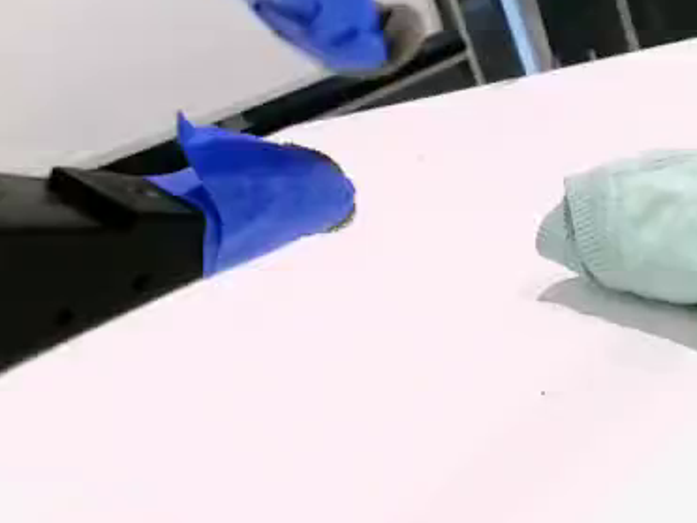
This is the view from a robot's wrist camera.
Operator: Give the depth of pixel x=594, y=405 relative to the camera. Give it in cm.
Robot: Approximately 17.0 centimetres.
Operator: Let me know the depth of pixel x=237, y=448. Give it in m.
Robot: Approximately 0.220 metres.
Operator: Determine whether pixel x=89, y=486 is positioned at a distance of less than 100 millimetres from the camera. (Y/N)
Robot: N.
